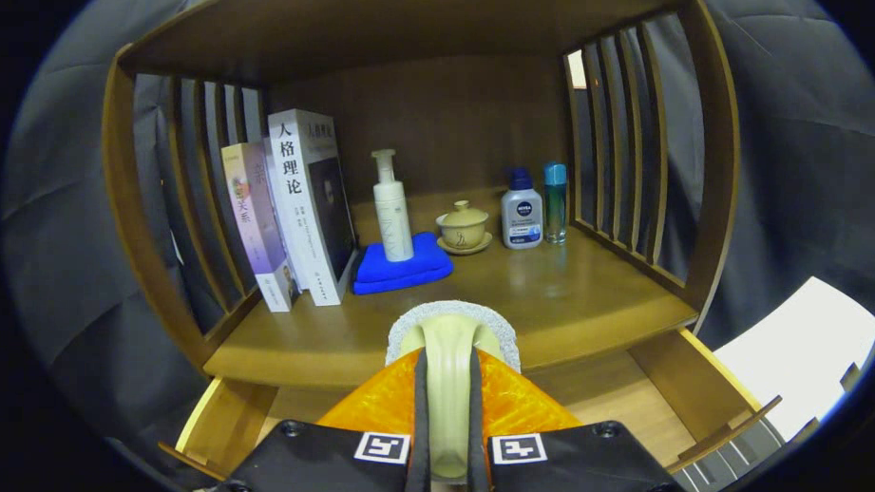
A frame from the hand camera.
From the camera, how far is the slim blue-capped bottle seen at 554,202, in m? Looks like 0.475 m.
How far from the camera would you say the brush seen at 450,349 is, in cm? I'd estimate 12.9 cm.
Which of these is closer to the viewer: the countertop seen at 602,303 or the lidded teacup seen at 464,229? That would be the countertop.
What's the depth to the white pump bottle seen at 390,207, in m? Roughly 0.429 m.
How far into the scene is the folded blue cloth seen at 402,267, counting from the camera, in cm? Its depth is about 40.4 cm.
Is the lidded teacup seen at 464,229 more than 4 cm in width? yes
